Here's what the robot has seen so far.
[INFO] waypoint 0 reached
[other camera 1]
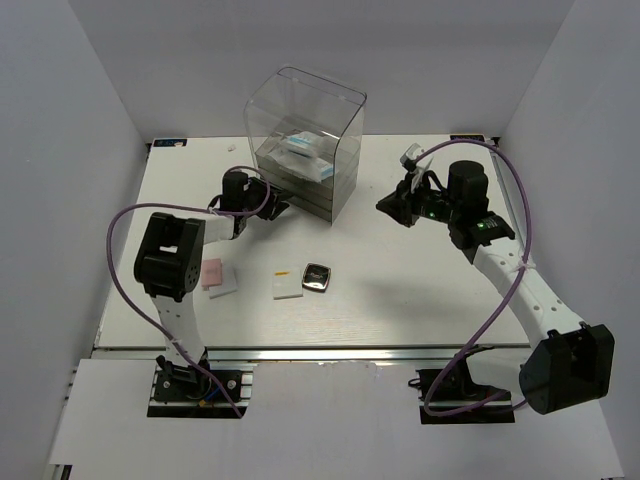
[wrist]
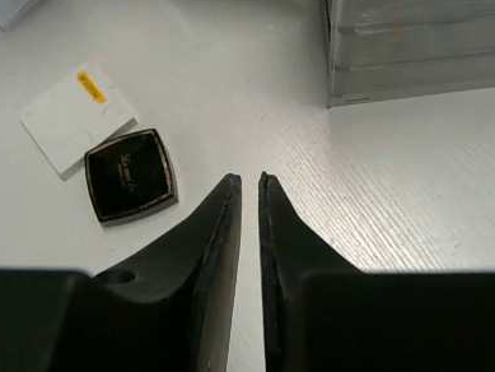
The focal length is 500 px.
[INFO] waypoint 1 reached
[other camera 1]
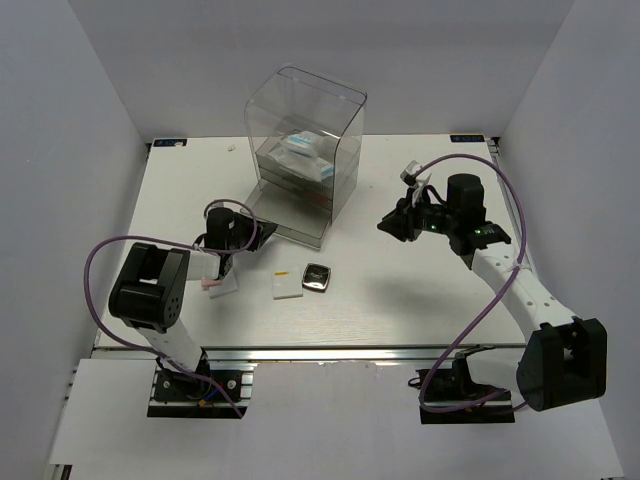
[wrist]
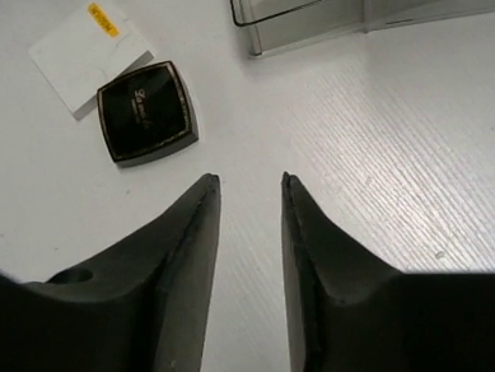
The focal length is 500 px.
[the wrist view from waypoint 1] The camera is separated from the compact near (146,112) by 0.359 m.
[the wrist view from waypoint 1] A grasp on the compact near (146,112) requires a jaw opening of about 0.069 m.
